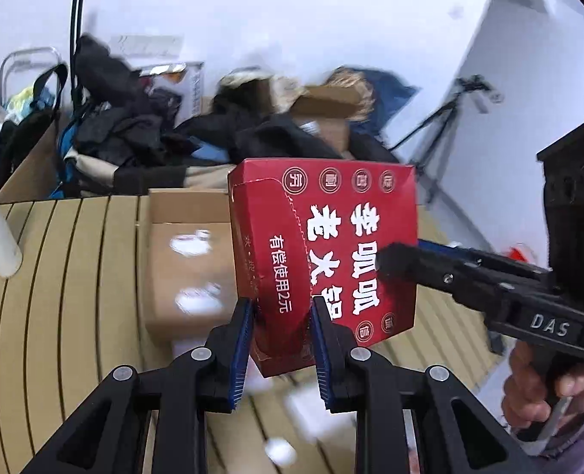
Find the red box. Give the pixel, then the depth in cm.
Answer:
[325,255], 12.7 cm

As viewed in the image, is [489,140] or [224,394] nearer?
[224,394]

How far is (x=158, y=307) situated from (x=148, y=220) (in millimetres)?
126

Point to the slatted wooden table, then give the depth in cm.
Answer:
(60, 306), 23.8 cm

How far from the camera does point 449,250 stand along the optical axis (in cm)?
15.1

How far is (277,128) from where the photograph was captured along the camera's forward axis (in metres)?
0.500

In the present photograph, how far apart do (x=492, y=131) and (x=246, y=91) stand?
7.353 feet

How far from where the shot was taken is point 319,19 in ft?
2.335

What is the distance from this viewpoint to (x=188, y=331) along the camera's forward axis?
0.271 meters

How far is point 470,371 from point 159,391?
568mm

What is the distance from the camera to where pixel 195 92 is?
71.8 centimetres

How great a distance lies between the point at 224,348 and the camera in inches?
3.36

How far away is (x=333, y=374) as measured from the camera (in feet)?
0.242

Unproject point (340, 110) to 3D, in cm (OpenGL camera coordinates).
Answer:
(13.4, 34.1, -64.7)

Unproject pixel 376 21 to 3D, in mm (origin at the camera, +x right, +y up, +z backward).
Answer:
(356, 868, -758)

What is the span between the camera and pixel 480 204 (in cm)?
195.7

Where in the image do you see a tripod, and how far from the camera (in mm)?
(453, 114), 934 mm

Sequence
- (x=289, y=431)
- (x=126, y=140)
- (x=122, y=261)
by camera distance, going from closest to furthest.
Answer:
(x=289, y=431) < (x=122, y=261) < (x=126, y=140)

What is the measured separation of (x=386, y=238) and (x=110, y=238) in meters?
0.390

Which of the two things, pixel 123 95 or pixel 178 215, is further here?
pixel 123 95
